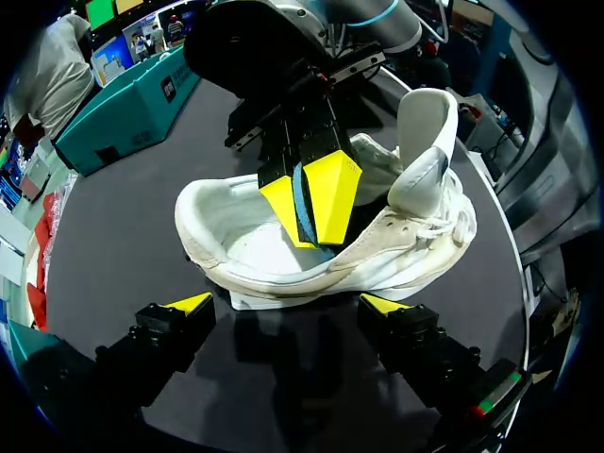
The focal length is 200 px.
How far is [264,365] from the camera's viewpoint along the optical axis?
15.0 centimetres

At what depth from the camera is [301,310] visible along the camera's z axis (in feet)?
0.57

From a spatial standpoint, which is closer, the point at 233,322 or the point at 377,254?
the point at 377,254

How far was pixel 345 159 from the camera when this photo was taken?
81 mm

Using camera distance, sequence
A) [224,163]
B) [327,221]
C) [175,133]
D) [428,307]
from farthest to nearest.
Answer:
1. [175,133]
2. [224,163]
3. [428,307]
4. [327,221]

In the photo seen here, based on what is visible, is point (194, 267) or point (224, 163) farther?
point (224, 163)

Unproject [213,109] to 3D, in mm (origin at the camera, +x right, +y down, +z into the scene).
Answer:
(-168, -241, 336)

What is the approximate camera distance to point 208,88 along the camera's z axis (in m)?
0.40

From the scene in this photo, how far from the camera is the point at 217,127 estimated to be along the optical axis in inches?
11.83

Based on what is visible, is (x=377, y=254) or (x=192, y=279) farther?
(x=192, y=279)

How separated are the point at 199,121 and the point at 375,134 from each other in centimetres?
32.4

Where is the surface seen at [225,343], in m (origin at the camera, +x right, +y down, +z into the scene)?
(-0.067, 0.112, 0.159)

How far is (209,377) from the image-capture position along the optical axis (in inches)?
5.51

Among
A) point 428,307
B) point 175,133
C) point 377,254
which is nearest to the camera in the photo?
point 377,254

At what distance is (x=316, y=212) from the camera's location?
8.4 cm

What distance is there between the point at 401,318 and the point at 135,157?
45.6 centimetres

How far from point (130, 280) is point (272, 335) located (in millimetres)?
190

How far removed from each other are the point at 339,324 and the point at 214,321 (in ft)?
0.38

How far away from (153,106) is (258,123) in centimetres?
29.6

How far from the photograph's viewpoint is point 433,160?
58 mm

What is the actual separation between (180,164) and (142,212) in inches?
3.71

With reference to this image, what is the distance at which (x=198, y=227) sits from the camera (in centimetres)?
9.1

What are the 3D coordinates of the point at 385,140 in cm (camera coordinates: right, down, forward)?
(14.8, -14.1, 28.4)
